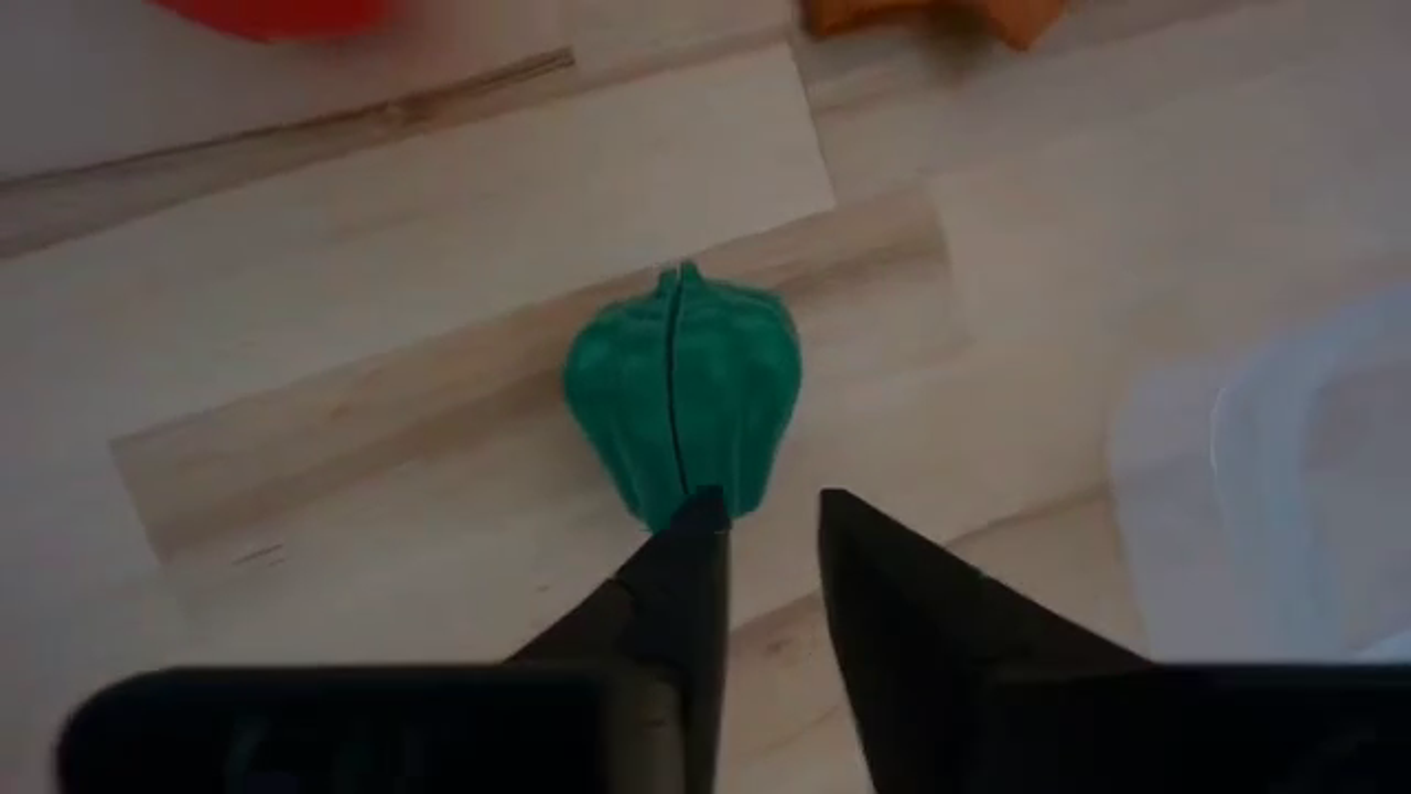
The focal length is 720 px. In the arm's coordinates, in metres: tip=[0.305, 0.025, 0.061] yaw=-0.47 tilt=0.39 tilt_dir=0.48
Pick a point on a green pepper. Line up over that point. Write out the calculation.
Green pepper: pixel (680, 413)
Going straight down, the gripper lands at: (685, 470)
Gap right in the image ≈ -0.009 m
Gap up in the image ≈ 0.016 m
Image right, in the arm's axes = (cos(yaw), sin(yaw)) = (cos(-0.47), sin(-0.47)) = (0.892, -0.453)
Image up, in the arm's axes = (-sin(yaw), cos(yaw)) = (0.453, 0.892)
Move = gap right × image right + gap up × image up = -0.009 × (0.892, -0.453) + 0.016 × (0.453, 0.892) = (-0.001, 0.018) m
New position = tip + move = (0.305, 0.025) + (-0.001, 0.018) = (0.304, 0.043) m
Length of the move = √((-0.001)² + 0.018²) = 0.018 m
Already lined up (within 0.02 m)? 0.018 < 0.02, so yes
